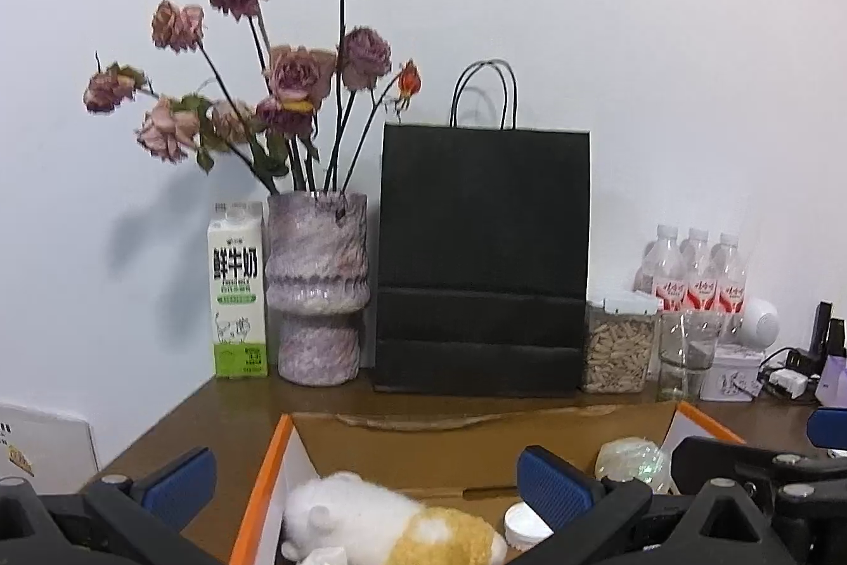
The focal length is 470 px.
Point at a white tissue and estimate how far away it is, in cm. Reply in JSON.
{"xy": [327, 562], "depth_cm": 21.3}
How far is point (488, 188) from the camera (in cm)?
52.7
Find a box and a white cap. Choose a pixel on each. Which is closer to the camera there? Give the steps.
Box: pixel (236, 285), depth ~ 60.2 cm
White cap: pixel (524, 528), depth ~ 28.3 cm
Comparison: 28.3 < 60.2
Closer: white cap
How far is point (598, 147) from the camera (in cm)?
58.8
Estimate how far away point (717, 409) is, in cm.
48.9
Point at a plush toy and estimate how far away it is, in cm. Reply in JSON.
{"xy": [390, 536], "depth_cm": 22.3}
